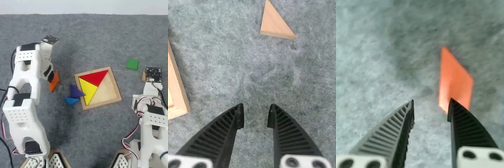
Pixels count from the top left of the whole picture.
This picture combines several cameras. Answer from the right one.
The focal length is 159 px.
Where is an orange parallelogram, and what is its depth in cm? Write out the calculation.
Pixel: (454, 80)
Endpoints: (439, 80), (472, 81)
Size in pixels = √((472 − 439)² + (81 − 80)²) = 33 px
Physical size ≈ 2.7 cm
Distance from the camera = focal length × physical size / size in pixels = 159 × 2.7 / 33 = 13.0 cm
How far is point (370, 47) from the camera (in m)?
0.115
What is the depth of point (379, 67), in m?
0.120
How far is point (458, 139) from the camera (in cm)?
8.8
